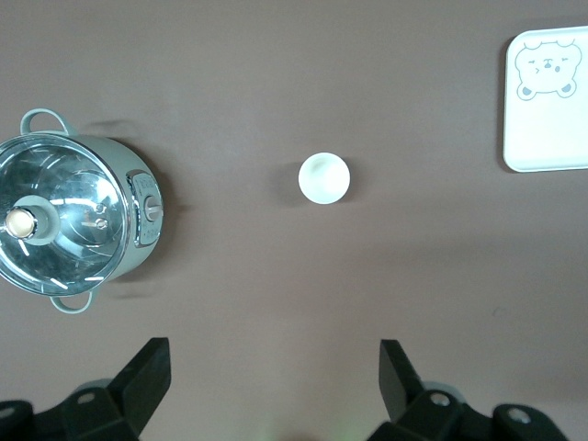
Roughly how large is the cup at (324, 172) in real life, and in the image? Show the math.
Actual size ≈ 7.9 cm
Edge pixels: (324, 152), (324, 204)
Size in pixels = 204 - 152 = 52 px
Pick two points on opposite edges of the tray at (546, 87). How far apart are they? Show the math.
Actual size ≈ 22.1 cm
Edge pixels: (545, 29), (545, 170)
Size in pixels = 170 - 29 = 141 px
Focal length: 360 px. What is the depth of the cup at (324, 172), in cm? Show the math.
Depth = focal length · actual size / size in pixels = 360 · 7.9 / 52 = 54.7 cm
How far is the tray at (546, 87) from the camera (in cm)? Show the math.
Depth = focal length · actual size / size in pixels = 360 · 22.1 / 141 = 56.4 cm
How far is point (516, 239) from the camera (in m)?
0.621
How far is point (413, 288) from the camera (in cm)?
64.5
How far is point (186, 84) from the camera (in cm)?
60.8
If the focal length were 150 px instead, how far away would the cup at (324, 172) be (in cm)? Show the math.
Depth = focal length · actual size / size in pixels = 150 · 7.9 / 52 = 22.8 cm
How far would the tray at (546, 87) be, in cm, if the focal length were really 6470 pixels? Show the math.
Depth = focal length · actual size / size in pixels = 6470 · 22.1 / 141 = 1014.1 cm
